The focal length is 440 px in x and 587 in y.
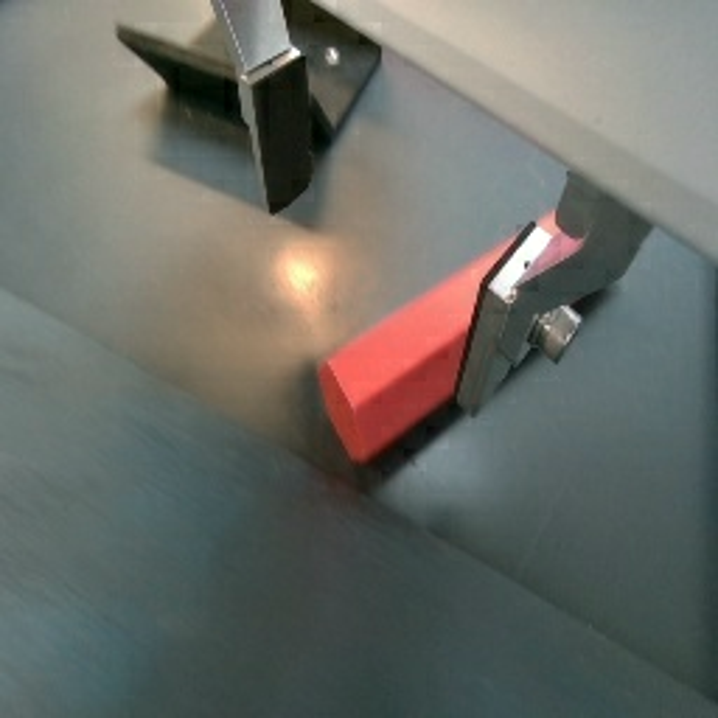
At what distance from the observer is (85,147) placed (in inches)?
9.89

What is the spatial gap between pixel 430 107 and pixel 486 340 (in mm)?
196

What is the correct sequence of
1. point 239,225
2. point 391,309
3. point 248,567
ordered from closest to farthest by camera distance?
point 248,567, point 391,309, point 239,225

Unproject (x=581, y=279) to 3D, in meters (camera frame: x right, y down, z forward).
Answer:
(0.051, -0.013, 0.096)

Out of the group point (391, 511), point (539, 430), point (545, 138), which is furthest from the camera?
point (539, 430)

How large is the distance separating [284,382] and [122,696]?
4.67 inches

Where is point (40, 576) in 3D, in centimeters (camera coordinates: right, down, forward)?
(-5.9, 3.1, 8.3)

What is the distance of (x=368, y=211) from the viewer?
9.05 inches

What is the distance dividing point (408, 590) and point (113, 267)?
17.9 centimetres

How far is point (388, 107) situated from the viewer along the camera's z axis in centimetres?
27.2

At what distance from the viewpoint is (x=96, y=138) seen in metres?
0.26

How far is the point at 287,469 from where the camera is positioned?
0.478 feet

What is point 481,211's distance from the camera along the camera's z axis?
231 mm

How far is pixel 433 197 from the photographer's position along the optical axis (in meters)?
0.23

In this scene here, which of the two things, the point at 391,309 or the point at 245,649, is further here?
the point at 391,309

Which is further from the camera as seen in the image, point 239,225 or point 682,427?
point 239,225

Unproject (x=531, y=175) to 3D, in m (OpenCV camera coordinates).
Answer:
(0.102, -0.078, 0.245)

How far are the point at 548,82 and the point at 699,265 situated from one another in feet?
0.68

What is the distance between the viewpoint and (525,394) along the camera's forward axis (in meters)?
0.18

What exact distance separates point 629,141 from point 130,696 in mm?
100

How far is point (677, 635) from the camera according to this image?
0.14m

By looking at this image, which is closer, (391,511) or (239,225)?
(391,511)
